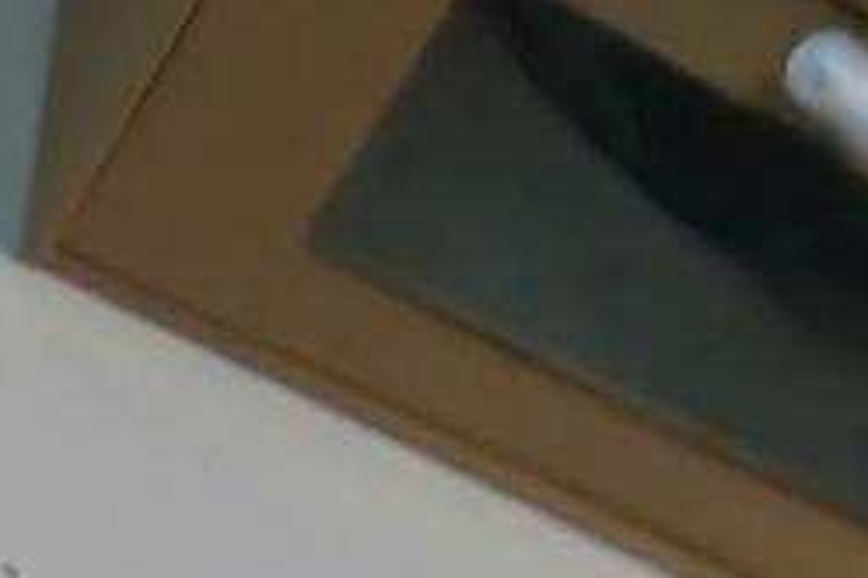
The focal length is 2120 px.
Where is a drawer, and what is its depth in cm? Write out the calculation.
Pixel: (491, 152)
Endpoints: (576, 511), (850, 23)
Size in pixels = √((850 - 576)² + (511 - 23)²) = 560 px
Real size ≈ 12.6 cm
Distance = focal length × real size / size in pixels = 2120 × 12.6 / 560 = 47.7 cm
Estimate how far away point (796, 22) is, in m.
0.44
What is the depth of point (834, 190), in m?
0.46
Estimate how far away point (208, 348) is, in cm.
45.7
